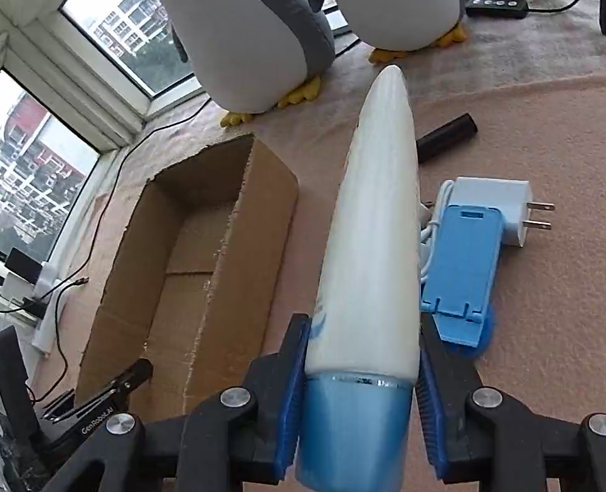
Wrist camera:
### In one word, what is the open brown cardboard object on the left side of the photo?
Box

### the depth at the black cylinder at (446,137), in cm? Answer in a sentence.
From where the picture was taken, the black cylinder at (446,137) is about 25.5 centimetres away.

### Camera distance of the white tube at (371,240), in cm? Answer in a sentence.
From the viewpoint of this photo, the white tube at (371,240) is 10.8 centimetres away.

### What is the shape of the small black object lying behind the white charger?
It is shaped like a cylinder.

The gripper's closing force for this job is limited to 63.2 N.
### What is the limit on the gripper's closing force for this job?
63.2 N

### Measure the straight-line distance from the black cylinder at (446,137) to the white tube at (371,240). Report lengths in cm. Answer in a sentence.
The 3D distance between the black cylinder at (446,137) and the white tube at (371,240) comes to 18.5 centimetres.

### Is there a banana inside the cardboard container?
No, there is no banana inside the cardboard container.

